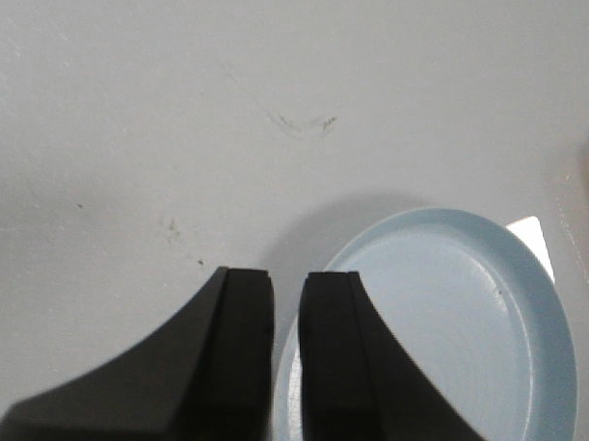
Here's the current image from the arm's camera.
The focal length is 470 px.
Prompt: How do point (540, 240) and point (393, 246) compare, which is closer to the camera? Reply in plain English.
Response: The nearer one is point (393, 246).

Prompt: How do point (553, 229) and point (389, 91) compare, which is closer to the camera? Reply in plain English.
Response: The nearer one is point (389, 91).

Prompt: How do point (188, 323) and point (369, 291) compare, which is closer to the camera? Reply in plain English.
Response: The nearer one is point (188, 323).

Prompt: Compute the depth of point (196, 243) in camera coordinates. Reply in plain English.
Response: 20.7 centimeters.

